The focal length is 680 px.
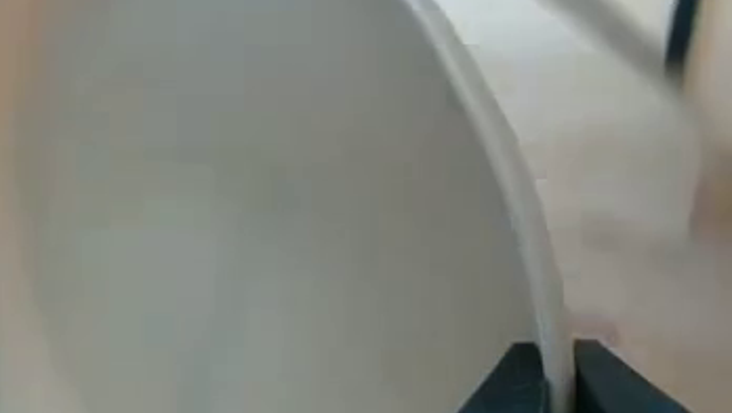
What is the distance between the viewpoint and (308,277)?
153 millimetres

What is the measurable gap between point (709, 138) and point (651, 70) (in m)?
0.046

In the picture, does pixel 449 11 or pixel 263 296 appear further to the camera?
pixel 449 11

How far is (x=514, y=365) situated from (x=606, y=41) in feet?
0.906

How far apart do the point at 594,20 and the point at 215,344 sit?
0.841ft

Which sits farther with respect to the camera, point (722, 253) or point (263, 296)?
point (722, 253)

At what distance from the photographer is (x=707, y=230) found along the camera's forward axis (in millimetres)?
270

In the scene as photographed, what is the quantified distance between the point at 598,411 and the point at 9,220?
0.184 m

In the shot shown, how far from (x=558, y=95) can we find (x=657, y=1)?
0.065 meters

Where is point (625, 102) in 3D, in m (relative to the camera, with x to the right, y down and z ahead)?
(0.123, -0.050, 0.313)

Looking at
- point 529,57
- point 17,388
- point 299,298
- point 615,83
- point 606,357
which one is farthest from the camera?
point 529,57

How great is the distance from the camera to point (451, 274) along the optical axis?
0.125m

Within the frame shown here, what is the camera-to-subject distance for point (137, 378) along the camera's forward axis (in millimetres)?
189

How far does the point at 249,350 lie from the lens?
0.541ft

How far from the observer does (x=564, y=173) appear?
0.330 meters

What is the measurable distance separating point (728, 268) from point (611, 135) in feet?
0.285

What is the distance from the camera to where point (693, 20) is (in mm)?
295

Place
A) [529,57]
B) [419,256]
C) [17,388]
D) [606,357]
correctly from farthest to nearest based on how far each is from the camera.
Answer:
[529,57], [17,388], [419,256], [606,357]

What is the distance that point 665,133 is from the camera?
0.963 ft

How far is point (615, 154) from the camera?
311mm

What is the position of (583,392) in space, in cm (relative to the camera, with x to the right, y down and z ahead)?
(2.7, 2.3, 8.1)

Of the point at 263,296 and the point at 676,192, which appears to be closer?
the point at 263,296

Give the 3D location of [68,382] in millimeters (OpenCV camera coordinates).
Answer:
(-82, 49, 204)
